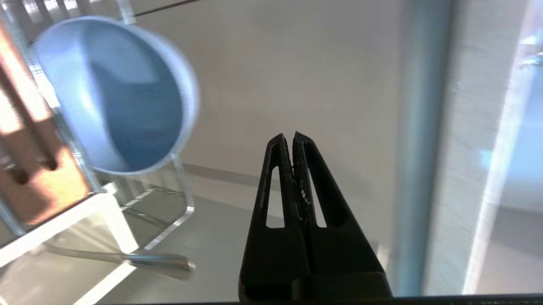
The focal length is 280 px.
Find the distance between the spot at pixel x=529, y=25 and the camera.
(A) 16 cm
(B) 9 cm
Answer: A
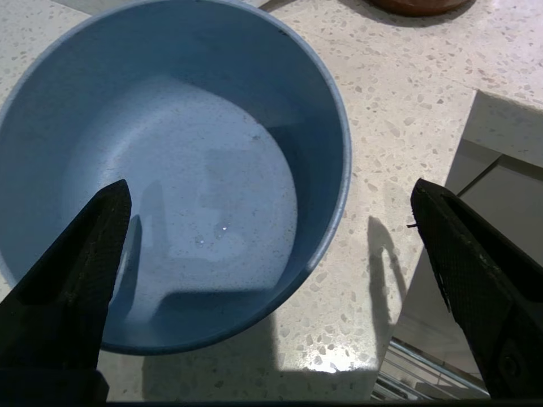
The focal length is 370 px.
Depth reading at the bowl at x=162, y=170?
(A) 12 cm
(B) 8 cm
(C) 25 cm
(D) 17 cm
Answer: D
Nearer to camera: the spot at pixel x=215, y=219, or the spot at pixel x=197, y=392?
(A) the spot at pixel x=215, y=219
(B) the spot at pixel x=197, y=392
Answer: B
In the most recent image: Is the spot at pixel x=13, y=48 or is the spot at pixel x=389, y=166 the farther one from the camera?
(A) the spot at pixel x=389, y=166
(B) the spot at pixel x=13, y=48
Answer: B
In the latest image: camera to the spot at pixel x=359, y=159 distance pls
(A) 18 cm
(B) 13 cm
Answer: A
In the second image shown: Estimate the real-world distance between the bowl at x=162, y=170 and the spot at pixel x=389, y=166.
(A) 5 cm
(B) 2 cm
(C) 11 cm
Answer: C
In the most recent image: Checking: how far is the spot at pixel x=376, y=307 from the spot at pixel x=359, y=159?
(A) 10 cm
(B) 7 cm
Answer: B
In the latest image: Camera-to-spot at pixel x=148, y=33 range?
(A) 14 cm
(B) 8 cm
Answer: A
